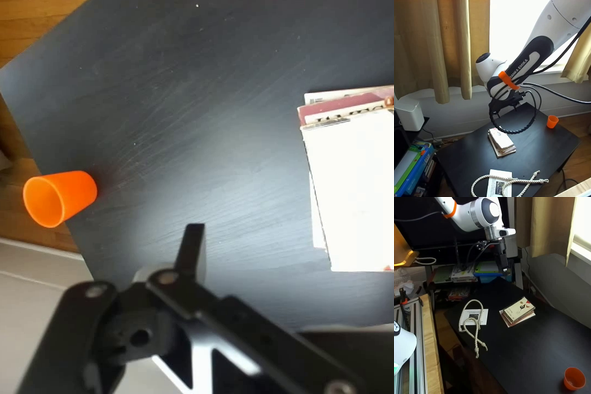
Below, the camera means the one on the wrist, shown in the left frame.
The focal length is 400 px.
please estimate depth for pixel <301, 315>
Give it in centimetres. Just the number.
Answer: 55.8
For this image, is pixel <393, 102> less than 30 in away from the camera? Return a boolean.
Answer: true
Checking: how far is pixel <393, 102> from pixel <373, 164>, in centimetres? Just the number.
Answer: 6.8
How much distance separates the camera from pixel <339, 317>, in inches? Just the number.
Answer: 20.9
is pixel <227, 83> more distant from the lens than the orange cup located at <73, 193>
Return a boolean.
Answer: false
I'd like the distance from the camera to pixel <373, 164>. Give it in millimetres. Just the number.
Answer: 413
